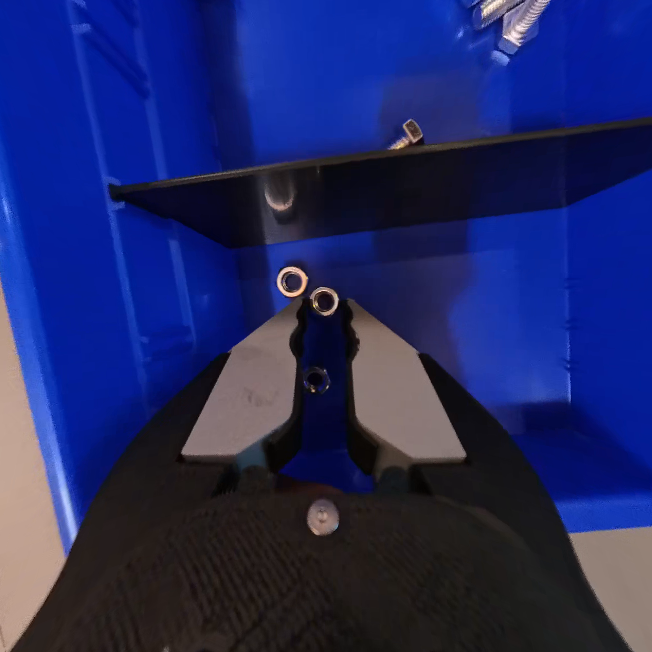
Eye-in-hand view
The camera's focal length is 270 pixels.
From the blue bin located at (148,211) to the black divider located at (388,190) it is 8.3cm.
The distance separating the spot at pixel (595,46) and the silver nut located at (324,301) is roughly 17.0cm.
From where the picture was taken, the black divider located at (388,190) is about 10.0cm away.
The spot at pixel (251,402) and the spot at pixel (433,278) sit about 12.3cm from each other.
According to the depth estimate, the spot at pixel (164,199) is 8.5cm from the camera.
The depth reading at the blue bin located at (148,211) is 9.2cm.
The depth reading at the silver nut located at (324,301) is 15.5cm.
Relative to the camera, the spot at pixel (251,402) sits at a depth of 7.6cm.
